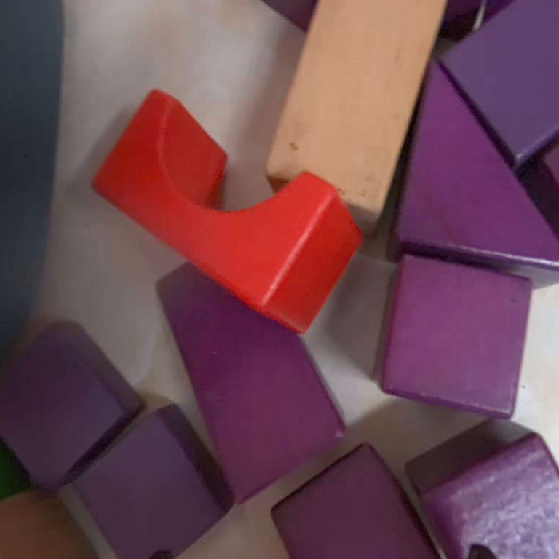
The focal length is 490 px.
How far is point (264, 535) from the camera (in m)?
0.134
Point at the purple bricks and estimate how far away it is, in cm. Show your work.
Position in the image: (455, 335)
Opposite edges: (384, 321), (523, 349)
Size in the image = √((523 - 384)² + (349 - 321)²) = 142 px
Actual size ≈ 3.0 cm
Depth = focal length · actual size / size in the image = 490 · 3.0 / 142 = 10.4 cm
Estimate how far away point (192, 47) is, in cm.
14.8
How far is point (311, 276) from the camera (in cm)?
10.8
